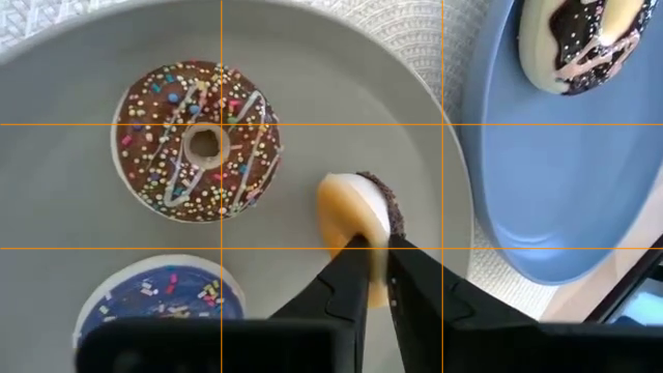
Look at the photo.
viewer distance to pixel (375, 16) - 140 millimetres
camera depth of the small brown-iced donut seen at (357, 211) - 103 millimetres
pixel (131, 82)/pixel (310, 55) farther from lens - pixel (310, 55)
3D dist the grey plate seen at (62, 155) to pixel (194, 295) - 55 millimetres
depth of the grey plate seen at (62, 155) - 92 millimetres
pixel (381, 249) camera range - 94 millimetres
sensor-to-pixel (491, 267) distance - 216 millimetres
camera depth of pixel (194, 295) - 105 millimetres
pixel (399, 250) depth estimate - 88 millimetres
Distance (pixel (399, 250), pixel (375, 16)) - 103 millimetres
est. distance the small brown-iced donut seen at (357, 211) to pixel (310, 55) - 65 millimetres
